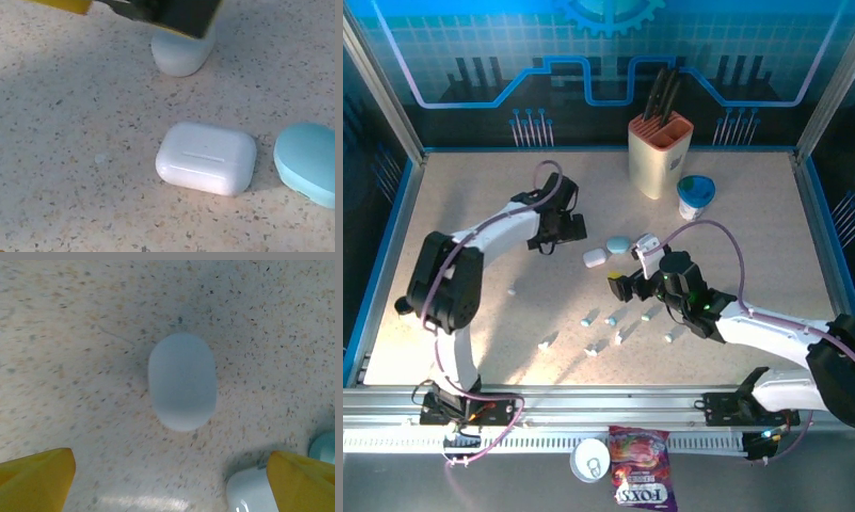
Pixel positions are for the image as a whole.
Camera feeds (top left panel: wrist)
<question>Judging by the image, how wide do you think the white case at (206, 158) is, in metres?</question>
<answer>0.04</answer>
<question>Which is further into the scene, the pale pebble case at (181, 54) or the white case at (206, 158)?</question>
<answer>pale pebble case</answer>
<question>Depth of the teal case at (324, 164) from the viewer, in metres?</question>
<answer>0.24</answer>
